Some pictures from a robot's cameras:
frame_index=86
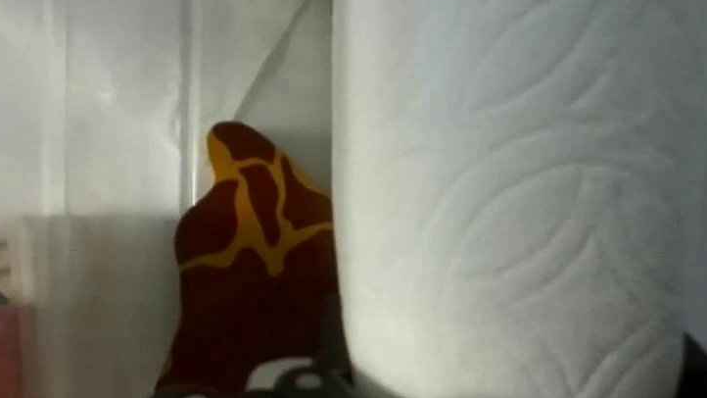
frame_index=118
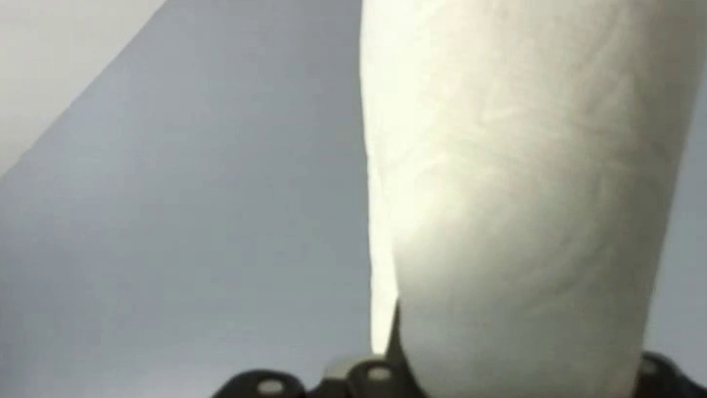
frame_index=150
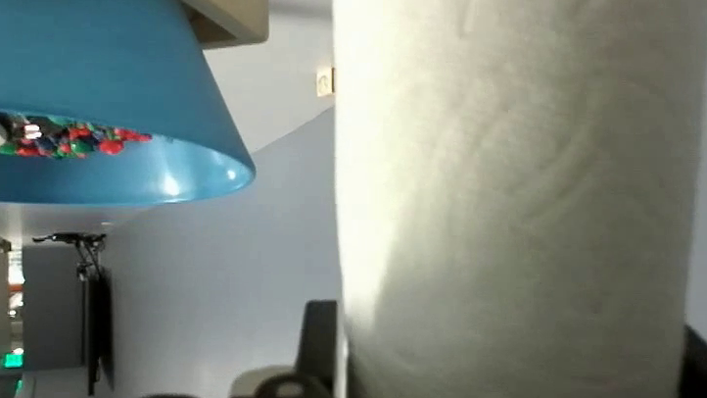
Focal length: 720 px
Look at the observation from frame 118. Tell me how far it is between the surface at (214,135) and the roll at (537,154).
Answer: about 90.1 centimetres
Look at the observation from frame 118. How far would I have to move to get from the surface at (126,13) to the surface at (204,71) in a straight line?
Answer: about 18.7 centimetres
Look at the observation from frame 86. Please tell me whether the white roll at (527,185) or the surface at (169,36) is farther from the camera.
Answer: the surface at (169,36)
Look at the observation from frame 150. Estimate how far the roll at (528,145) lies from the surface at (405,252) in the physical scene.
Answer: about 2.8 centimetres
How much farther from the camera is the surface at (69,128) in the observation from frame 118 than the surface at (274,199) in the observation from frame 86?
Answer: 132.4 centimetres
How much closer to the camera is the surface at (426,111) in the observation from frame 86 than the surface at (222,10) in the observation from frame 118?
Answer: 82.4 centimetres
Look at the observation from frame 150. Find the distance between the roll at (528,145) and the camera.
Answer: about 11.9 centimetres
